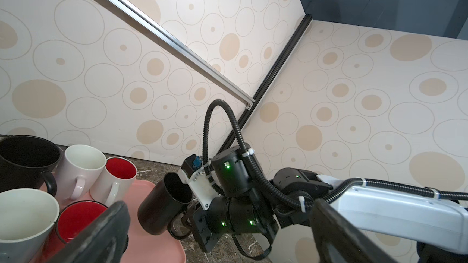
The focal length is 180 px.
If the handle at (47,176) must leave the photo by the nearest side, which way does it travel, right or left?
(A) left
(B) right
(A)
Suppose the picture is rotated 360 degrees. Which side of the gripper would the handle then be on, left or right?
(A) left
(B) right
(A)
